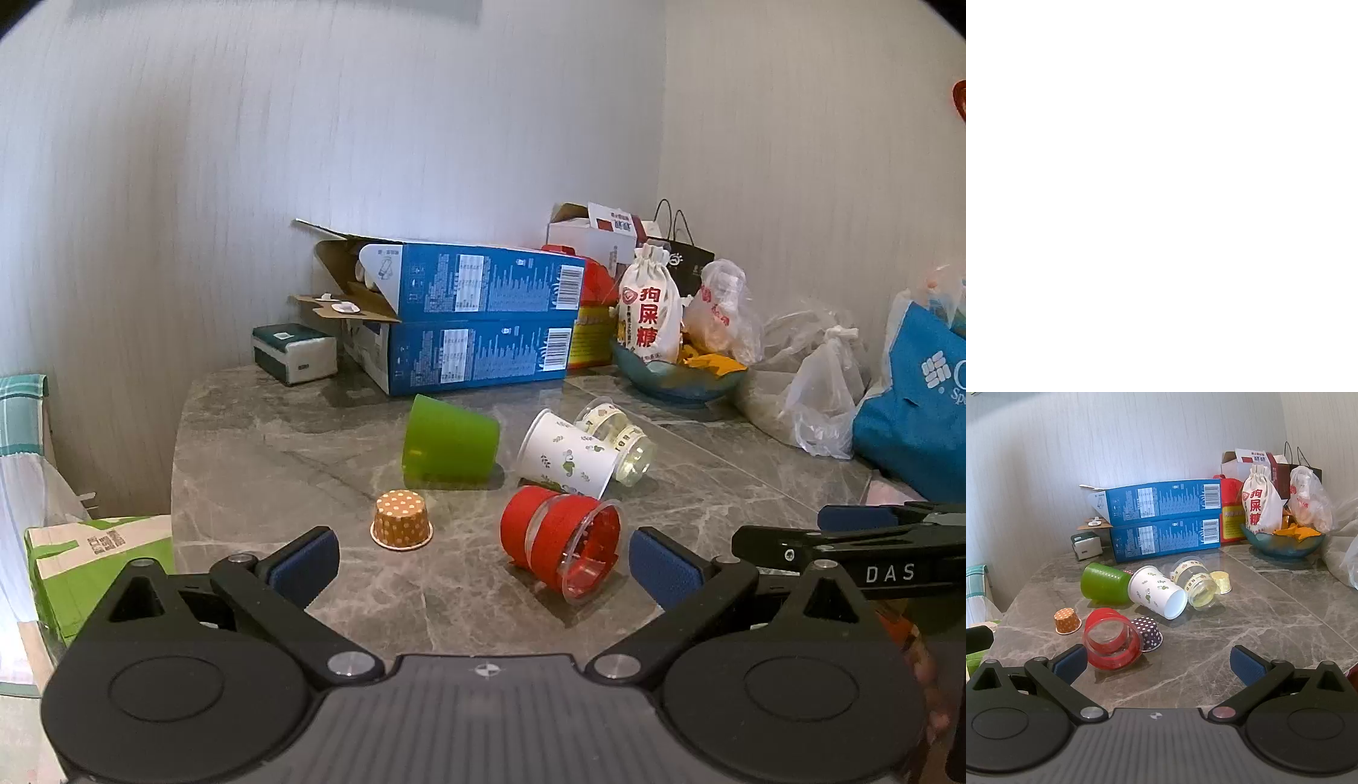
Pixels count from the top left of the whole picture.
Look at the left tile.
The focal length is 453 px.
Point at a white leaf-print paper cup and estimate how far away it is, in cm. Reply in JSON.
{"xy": [567, 455], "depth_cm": 37.4}
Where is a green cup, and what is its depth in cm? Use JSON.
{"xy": [450, 446], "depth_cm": 38.5}
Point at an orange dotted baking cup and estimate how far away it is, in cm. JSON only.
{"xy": [401, 520], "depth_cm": 31.0}
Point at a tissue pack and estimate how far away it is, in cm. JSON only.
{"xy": [295, 353], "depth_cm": 57.4}
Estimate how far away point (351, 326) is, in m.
0.652
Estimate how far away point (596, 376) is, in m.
0.744
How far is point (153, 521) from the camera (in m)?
0.406
